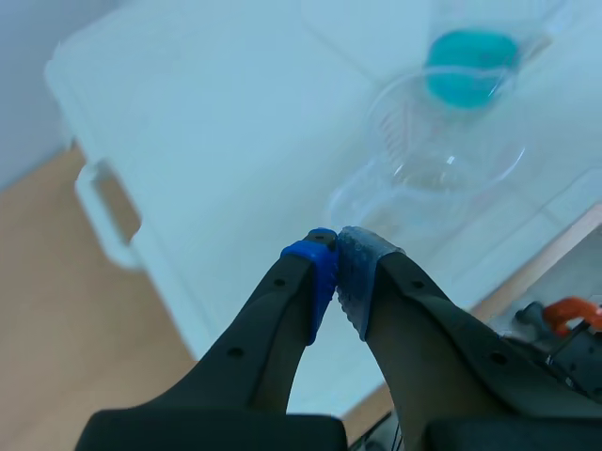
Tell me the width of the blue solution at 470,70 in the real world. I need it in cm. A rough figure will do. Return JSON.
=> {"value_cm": 7}
